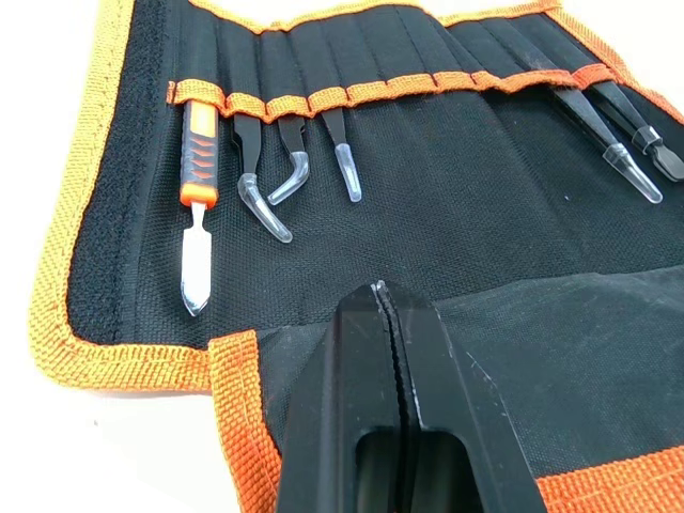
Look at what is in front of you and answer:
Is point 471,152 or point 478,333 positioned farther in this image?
point 471,152

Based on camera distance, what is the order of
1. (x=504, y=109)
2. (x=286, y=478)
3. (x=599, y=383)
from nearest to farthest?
(x=286, y=478), (x=599, y=383), (x=504, y=109)

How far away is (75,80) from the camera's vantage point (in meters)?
0.144

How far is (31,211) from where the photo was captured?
112 millimetres

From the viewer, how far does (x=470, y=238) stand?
123 millimetres

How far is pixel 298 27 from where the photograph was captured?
0.186 metres

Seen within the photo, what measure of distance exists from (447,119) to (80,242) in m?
0.125

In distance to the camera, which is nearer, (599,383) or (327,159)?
(599,383)

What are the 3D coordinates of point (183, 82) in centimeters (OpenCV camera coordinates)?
(-5.5, -5.9, 14.4)

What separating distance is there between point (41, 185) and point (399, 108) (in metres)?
0.119

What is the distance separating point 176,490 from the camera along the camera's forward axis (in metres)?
0.083

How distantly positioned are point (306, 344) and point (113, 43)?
13.2 centimetres

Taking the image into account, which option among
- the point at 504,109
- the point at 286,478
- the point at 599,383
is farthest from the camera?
the point at 504,109

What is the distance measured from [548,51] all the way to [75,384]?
0.705 ft

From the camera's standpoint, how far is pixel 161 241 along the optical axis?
0.371 feet

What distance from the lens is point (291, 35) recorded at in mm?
183

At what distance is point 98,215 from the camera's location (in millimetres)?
110

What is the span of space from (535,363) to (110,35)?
17.4 centimetres

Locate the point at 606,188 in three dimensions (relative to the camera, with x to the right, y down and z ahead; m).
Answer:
(0.093, -0.023, 0.147)

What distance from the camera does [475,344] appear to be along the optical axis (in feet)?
0.330

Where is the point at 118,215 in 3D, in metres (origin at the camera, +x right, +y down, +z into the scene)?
(-0.060, -0.011, 0.112)

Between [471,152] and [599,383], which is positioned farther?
[471,152]

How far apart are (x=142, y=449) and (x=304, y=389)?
0.146 feet
